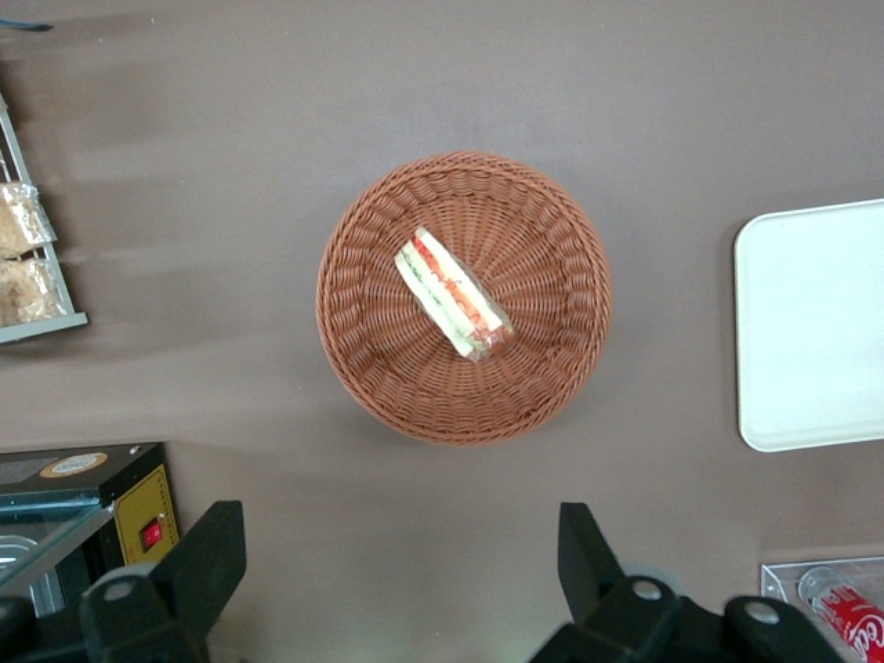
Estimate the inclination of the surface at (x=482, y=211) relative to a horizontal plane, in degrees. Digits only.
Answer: 3
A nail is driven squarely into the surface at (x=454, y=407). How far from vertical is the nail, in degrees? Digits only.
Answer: 44
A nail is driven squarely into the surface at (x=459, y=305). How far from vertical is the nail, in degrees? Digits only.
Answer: 40
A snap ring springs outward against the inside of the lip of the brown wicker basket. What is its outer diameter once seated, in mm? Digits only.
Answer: 275
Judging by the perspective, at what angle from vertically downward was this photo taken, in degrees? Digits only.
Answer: 11
